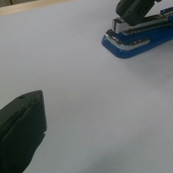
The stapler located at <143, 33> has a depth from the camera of 25.1 centimetres.
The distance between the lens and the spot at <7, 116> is 7.4 centimetres.
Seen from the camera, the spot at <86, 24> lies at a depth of 31.7 centimetres.
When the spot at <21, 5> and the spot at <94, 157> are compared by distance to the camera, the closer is the spot at <94, 157>.
